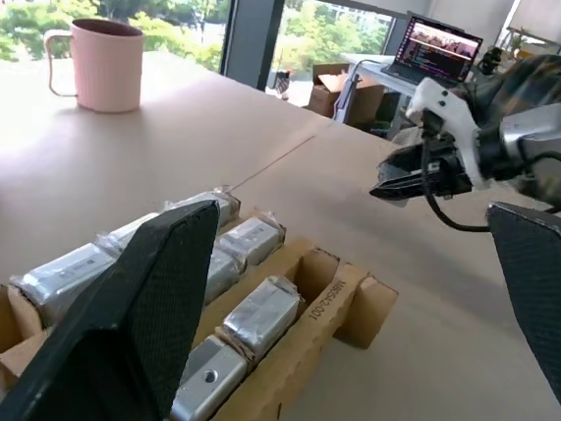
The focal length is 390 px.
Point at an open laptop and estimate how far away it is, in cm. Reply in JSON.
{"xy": [437, 47], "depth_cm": 138.7}
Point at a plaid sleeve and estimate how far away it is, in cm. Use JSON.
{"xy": [521, 87], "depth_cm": 98.4}
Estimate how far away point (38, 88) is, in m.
0.496
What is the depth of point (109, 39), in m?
0.439
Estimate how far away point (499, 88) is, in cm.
102.5
